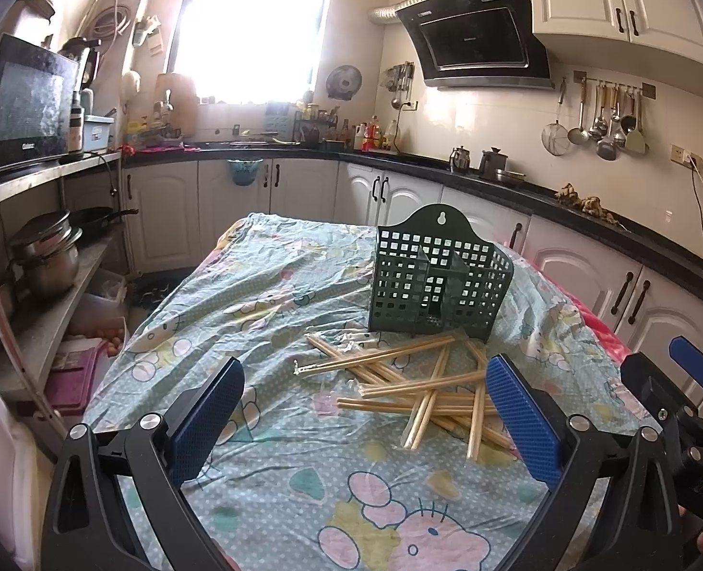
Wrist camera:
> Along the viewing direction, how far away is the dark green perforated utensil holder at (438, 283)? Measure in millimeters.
Roughly 351 millimeters.
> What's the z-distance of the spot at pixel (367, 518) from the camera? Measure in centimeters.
16.5 centimeters.
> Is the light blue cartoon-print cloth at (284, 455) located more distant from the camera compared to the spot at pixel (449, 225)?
No
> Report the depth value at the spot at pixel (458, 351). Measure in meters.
Approximately 0.355 meters.
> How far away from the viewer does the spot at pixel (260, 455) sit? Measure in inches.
8.1 inches.
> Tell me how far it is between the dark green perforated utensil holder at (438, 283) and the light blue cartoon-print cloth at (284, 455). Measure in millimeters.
257 millimeters
